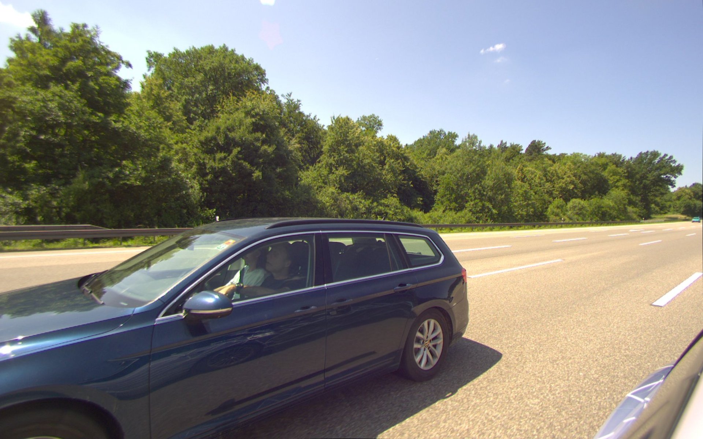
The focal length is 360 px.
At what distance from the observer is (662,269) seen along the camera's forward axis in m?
10.4

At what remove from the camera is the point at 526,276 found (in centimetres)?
893

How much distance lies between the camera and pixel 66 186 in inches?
756

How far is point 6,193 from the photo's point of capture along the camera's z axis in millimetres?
17170

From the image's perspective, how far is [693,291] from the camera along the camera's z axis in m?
7.29

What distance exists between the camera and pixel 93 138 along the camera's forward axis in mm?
24783

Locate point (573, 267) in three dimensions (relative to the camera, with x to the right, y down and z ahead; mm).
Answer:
(6578, 1471, 10539)

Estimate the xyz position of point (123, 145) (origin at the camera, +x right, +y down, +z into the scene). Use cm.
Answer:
(-1364, -412, 2215)

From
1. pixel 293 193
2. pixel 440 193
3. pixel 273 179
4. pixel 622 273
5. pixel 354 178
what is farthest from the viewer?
pixel 440 193

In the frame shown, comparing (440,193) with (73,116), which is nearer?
(73,116)

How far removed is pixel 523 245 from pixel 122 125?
23053 mm

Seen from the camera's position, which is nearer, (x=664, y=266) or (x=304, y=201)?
(x=664, y=266)

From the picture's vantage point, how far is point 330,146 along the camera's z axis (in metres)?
36.5

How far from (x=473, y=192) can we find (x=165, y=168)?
39.0 meters

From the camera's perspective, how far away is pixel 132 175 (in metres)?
20.0

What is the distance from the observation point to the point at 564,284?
7.98 m

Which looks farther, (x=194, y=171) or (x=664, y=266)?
(x=194, y=171)

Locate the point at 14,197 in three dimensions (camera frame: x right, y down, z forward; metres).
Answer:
(-16.09, -0.85, 17.57)

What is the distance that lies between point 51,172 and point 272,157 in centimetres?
1445

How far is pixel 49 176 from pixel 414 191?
146 feet

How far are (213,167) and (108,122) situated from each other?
616 cm

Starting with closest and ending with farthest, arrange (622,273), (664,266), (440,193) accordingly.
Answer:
1. (622,273)
2. (664,266)
3. (440,193)

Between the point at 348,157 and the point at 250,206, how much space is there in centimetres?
1350
